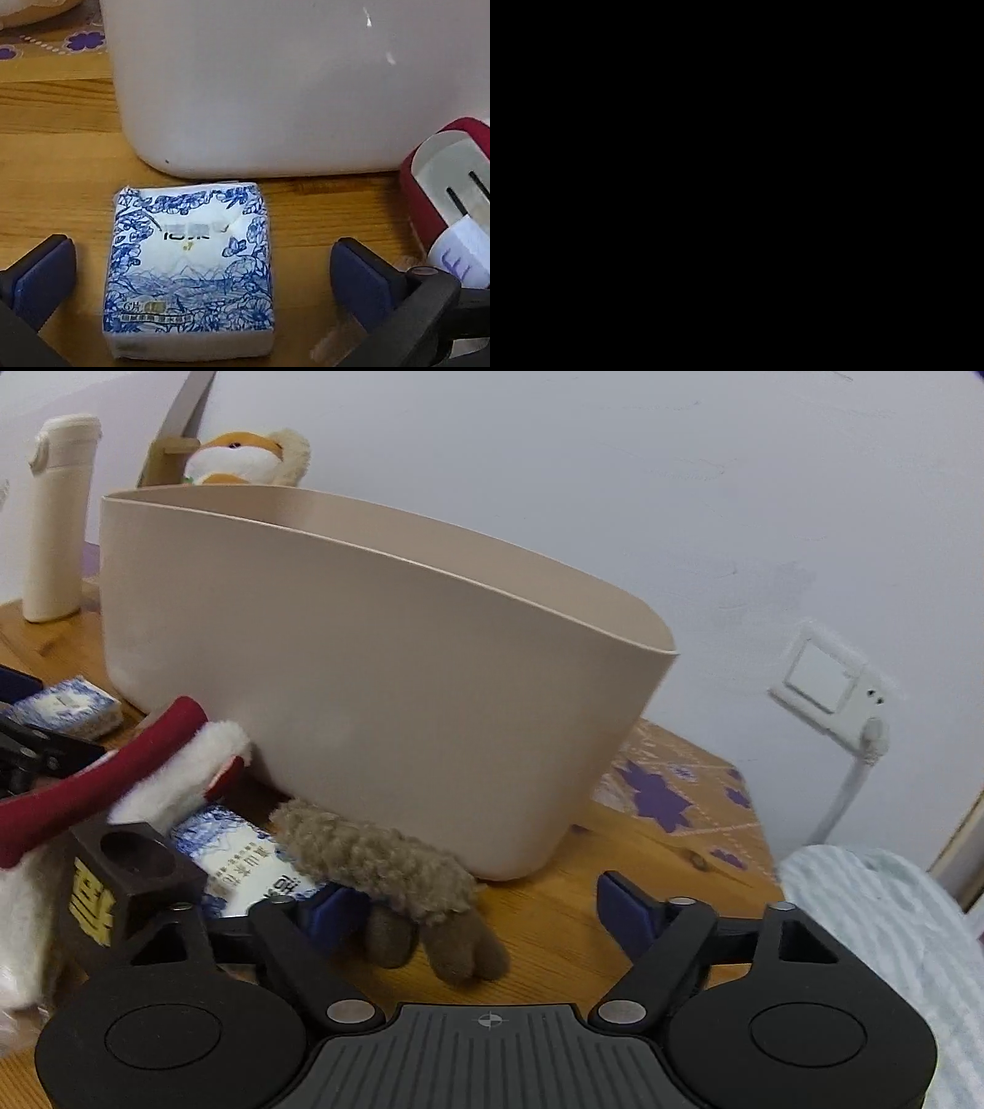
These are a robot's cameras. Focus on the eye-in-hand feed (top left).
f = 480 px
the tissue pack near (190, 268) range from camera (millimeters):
140
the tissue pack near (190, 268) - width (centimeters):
4.9
